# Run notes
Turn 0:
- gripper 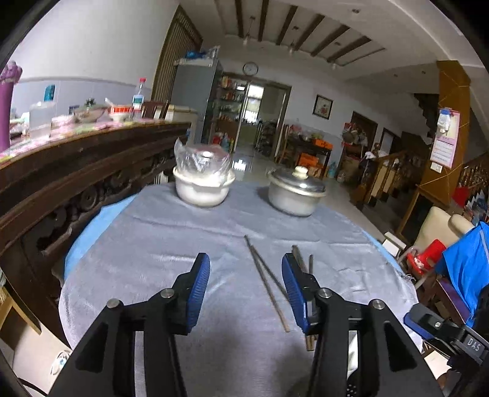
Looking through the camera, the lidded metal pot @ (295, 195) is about 55.7cm away.
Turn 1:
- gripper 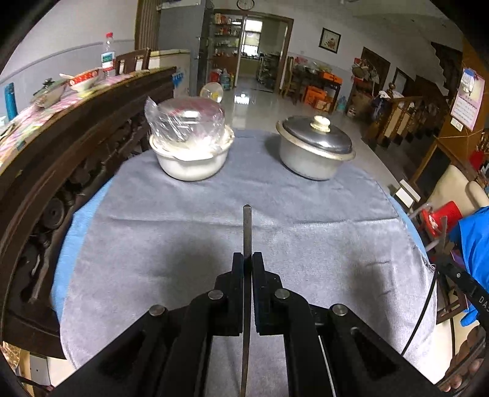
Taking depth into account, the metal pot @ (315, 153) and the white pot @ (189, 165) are 26.2cm apart.
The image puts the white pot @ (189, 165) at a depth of 34.1cm.
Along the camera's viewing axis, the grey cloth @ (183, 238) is 29.7cm out.
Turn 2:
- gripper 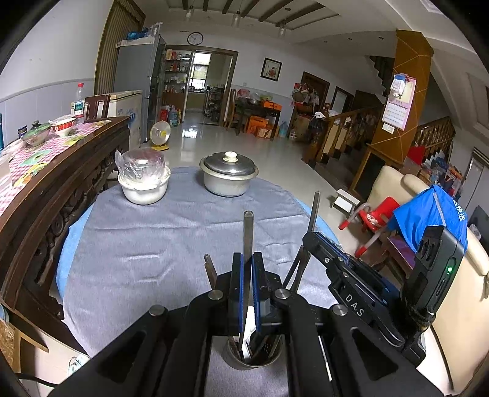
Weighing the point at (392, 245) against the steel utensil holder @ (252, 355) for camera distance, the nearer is the steel utensil holder @ (252, 355).
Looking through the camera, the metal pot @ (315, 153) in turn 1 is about 37.3cm away.
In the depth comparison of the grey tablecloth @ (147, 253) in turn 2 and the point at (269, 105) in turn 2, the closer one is the grey tablecloth @ (147, 253) in turn 2.
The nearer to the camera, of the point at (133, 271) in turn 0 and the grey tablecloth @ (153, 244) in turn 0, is the point at (133, 271) in turn 0.
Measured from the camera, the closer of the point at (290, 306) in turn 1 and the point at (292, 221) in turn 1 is the point at (290, 306) in turn 1.
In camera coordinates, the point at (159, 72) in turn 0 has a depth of 186.8cm.
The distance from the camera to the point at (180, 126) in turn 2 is 387.7cm.
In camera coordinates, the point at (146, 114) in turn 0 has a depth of 118.3cm.
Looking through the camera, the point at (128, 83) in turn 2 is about 190.9cm away.
